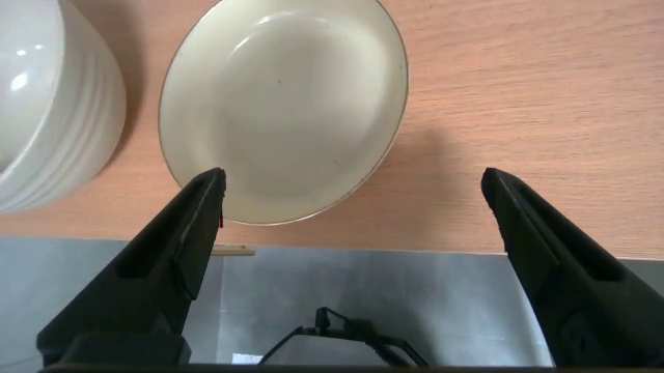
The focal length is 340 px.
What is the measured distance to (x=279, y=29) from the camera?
0.226m

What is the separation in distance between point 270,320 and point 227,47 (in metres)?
0.942

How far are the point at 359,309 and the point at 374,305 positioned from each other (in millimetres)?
44

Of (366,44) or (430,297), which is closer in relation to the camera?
(366,44)

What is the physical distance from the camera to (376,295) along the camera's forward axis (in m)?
0.952

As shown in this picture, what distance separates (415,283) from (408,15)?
831mm

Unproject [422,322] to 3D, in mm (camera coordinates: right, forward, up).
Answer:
(244, 916, -366)

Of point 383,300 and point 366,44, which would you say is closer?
point 366,44

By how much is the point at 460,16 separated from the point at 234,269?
1011 mm

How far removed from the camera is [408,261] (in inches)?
36.90

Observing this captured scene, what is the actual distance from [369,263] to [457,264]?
0.234m

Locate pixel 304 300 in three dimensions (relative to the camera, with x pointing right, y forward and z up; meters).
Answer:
(-0.082, 1.002, -0.336)

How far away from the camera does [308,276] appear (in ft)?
3.291

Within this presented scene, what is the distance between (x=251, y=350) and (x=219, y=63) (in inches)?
39.52

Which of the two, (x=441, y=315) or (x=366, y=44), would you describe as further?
(x=441, y=315)

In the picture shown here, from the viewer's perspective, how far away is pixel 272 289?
102.9cm

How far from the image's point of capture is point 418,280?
928mm

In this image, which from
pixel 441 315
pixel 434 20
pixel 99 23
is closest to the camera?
pixel 434 20

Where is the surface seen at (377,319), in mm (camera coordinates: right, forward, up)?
(124, 945, -369)

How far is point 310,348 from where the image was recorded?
883 millimetres

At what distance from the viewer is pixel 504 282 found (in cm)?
87.6

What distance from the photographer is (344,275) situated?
3.208 ft

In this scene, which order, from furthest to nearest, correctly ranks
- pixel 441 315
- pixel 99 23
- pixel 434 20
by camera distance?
pixel 441 315
pixel 99 23
pixel 434 20
